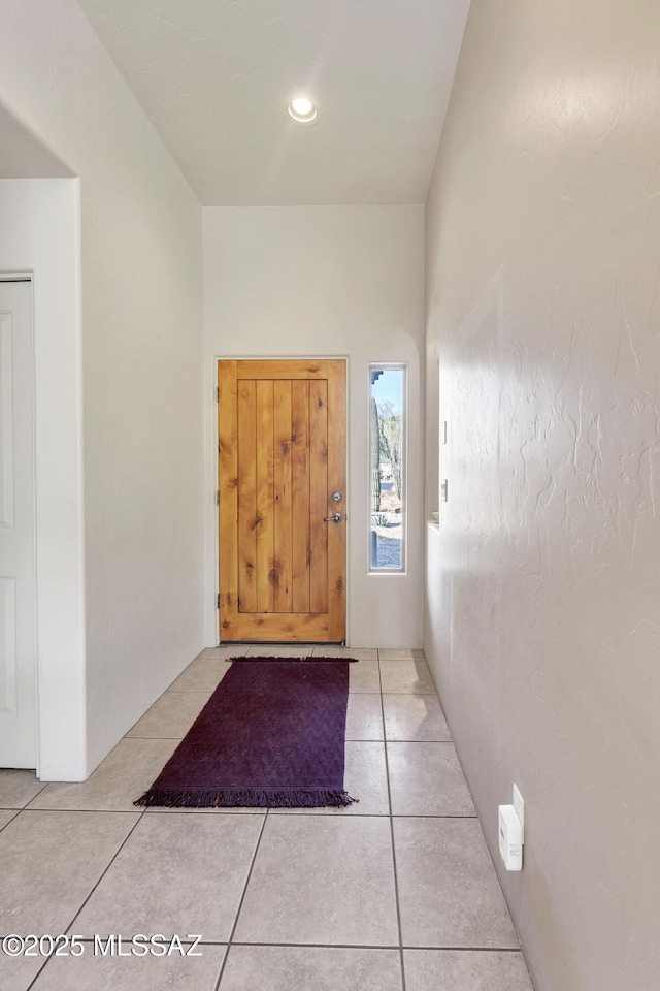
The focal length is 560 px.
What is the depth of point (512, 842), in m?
1.377
